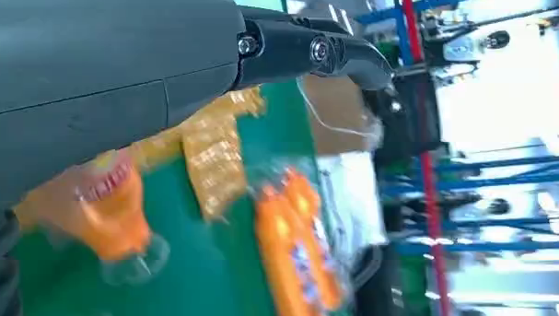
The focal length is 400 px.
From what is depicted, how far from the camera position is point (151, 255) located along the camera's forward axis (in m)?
0.427

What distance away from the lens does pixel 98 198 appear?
0.319m

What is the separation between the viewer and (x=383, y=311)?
3.388ft

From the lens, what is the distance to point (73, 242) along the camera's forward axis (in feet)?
1.144

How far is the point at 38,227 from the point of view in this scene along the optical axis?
32.4 centimetres

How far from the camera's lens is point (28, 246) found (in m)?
0.314

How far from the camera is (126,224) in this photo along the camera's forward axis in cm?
34.3
